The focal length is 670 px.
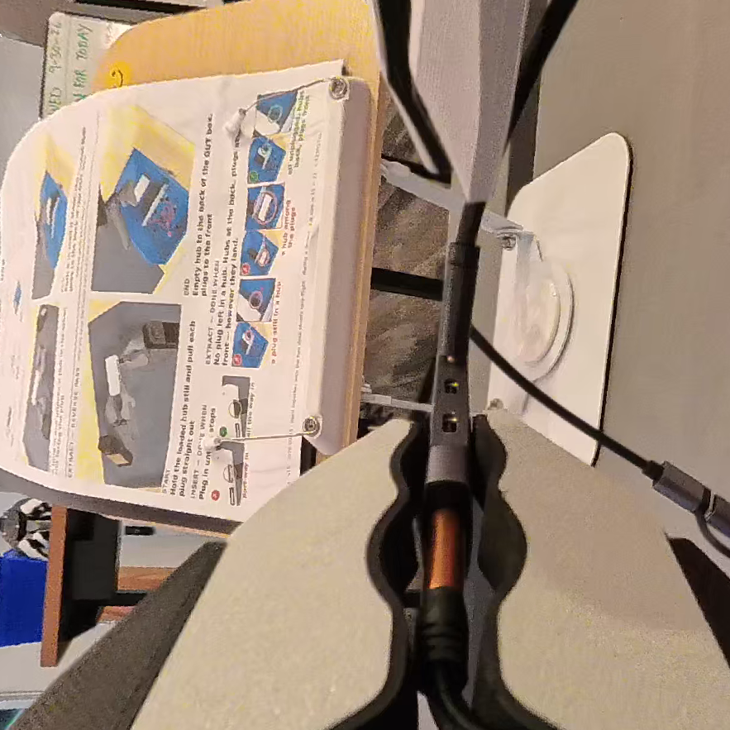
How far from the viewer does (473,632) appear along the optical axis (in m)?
0.48

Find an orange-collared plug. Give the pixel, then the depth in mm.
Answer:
(441, 553), 99 mm

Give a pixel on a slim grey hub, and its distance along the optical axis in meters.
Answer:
(447,373), 0.140 meters

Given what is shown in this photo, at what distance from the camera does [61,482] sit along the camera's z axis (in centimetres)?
50.6

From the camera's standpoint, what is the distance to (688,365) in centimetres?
34.1

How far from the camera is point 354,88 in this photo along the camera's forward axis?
0.41 m

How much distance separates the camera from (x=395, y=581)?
0.10m

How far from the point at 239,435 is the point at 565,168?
297 mm

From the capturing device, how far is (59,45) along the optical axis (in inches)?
63.07

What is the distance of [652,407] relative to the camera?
0.36 metres

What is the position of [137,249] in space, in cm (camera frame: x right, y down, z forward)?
(-14.8, -7.1, 49.7)

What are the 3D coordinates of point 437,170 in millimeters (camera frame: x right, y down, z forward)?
(18, -41, 155)

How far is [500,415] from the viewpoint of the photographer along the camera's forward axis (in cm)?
12.2
